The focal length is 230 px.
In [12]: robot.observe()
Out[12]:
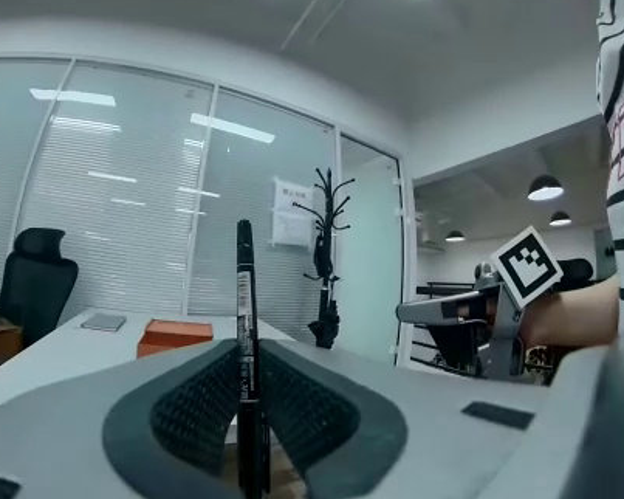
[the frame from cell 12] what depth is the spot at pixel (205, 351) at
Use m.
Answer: approx. 0.09 meters
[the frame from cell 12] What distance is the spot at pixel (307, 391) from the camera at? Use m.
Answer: approx. 0.08 meters
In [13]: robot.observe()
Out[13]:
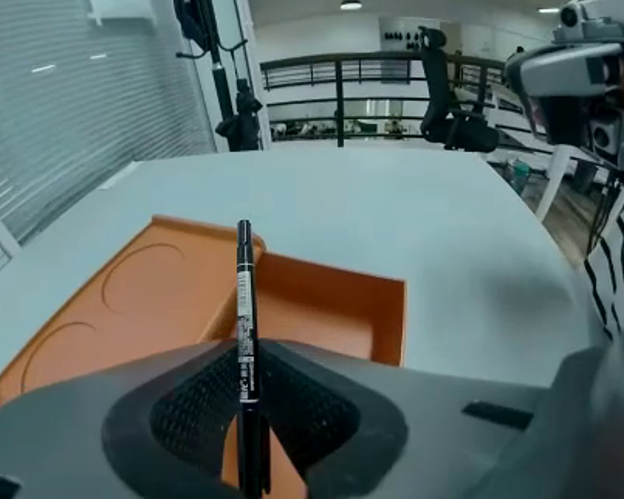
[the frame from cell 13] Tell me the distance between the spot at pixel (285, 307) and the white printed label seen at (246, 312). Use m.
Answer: approx. 0.11 meters
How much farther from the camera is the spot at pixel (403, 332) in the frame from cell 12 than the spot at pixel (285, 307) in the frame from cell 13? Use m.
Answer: 2.19 meters
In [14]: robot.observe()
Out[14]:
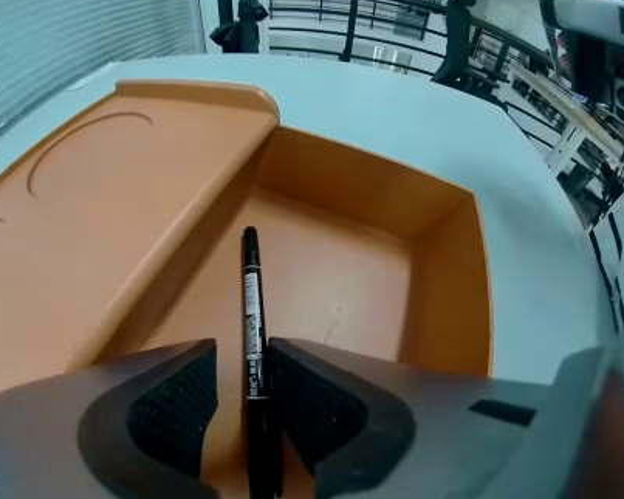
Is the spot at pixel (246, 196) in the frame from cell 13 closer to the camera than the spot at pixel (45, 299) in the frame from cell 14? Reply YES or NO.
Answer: NO
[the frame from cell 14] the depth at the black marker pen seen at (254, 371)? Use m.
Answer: approx. 0.12 meters
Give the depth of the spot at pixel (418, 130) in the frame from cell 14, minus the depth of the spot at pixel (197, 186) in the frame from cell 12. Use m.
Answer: -1.03 meters
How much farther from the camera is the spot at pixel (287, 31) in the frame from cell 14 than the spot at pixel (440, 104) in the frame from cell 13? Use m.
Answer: 0.47 meters
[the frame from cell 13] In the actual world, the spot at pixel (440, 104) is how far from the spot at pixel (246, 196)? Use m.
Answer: approx. 1.83 meters
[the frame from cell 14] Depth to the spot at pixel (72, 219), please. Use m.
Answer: approx. 0.07 meters
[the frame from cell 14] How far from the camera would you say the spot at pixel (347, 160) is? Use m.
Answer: approx. 0.13 meters
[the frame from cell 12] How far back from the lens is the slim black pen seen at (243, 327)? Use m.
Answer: approx. 0.11 meters
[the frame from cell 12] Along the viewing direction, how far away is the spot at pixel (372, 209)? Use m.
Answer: approx. 2.34 meters
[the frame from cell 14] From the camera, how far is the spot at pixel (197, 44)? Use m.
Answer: approx. 0.77 meters
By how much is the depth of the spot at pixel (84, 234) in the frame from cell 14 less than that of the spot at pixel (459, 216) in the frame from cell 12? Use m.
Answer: 3.66 meters
